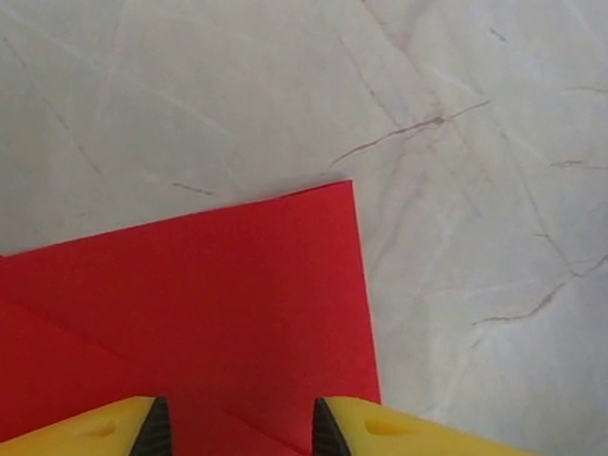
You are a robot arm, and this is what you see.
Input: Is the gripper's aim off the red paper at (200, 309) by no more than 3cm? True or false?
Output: True
